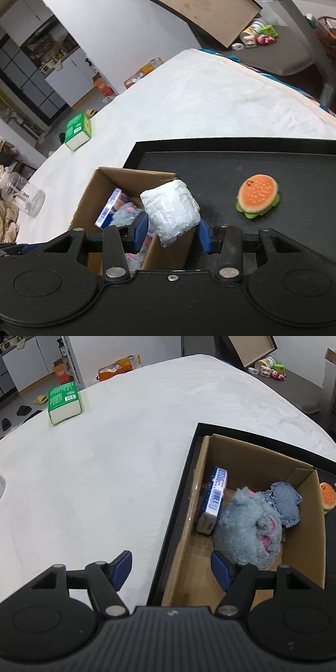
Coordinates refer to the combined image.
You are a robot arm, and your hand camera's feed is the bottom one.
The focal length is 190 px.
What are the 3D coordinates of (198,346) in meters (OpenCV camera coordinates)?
(0.234, -1.248, 1.123)

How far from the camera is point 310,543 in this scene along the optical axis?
0.17m

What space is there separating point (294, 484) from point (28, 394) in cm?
268.1

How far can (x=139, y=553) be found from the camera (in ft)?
0.82

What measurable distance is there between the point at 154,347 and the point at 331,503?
5.319ft

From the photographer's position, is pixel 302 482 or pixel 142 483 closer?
pixel 302 482

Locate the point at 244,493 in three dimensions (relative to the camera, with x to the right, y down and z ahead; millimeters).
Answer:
(89, -13, 211)

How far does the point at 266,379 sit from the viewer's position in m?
0.56

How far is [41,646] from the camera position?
34 millimetres

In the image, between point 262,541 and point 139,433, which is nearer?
point 262,541

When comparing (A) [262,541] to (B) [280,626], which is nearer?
(B) [280,626]

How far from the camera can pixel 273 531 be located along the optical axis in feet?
0.60

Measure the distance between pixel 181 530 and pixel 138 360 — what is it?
1.47m

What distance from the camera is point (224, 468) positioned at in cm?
24.1

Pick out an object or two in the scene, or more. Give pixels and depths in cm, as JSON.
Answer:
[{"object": "denim pouch", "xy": [284, 501], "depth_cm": 20.3}, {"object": "blue tissue pack", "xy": [214, 493], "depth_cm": 21.4}, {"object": "green tissue pack", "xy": [64, 402], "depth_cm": 40.6}, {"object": "black tray", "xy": [174, 512], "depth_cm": 25.0}, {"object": "grey plush", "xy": [246, 527], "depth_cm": 18.6}, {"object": "box", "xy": [252, 457], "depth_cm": 21.3}]

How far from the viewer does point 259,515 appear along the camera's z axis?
189 mm

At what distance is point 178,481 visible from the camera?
303 millimetres

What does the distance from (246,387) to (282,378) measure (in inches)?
12.77
